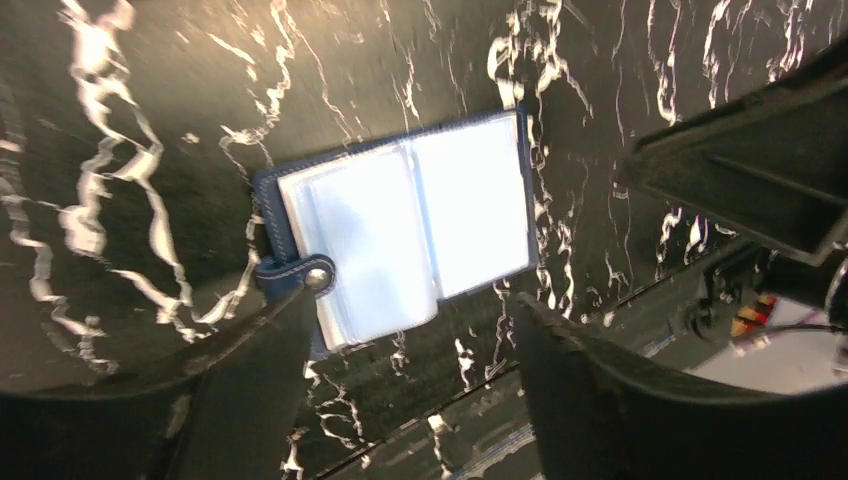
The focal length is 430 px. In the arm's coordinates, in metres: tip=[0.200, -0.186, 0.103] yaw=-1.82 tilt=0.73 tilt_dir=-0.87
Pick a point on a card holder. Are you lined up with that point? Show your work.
Card holder: pixel (407, 255)
Going straight down, the gripper lands at: (343, 241)
Offset right in the image ≈ 0.034 m
Offset up in the image ≈ -0.012 m
Image right, in the arm's axes = (cos(yaw), sin(yaw)) = (cos(-1.82), sin(-1.82)) = (-0.247, -0.969)
Image up, in the arm's axes = (-sin(yaw), cos(yaw)) = (0.969, -0.247)
Move = offset right · image right + offset up · image up = 0.034 · (-0.247, -0.969) + (-0.012) · (0.969, -0.247) = (-0.020, -0.030) m
New position = tip + move = (0.200, -0.186) + (-0.020, -0.030) = (0.180, -0.216) m
Length of the move = √((-0.020)² + (-0.030)²) = 0.036 m
Lined up (within 0.02 m)? 0.036 ≥ 0.02, so no
